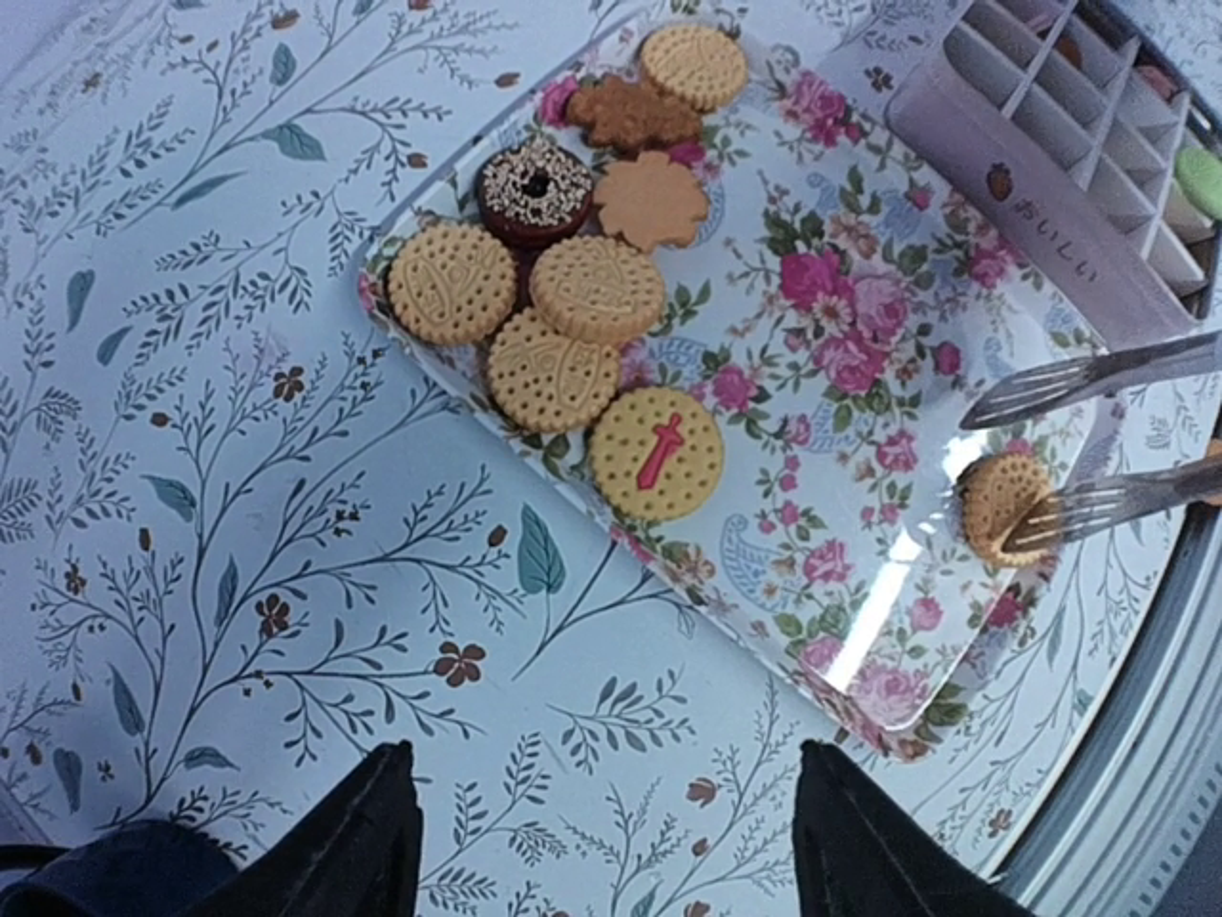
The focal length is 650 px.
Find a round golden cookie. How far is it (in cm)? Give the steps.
Location: (655, 449)
Edges: (590, 454), (722, 454)
Size in the image = 722 − 590 = 132 px
Real size ≈ 4.7 cm
Depth = focal length × real size / size in the image = 650 × 4.7 / 132 = 23.1 cm
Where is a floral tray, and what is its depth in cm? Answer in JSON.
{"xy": [846, 306], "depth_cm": 24.9}
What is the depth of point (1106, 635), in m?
0.243
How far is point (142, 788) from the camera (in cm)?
20.8
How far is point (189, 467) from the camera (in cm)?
22.9
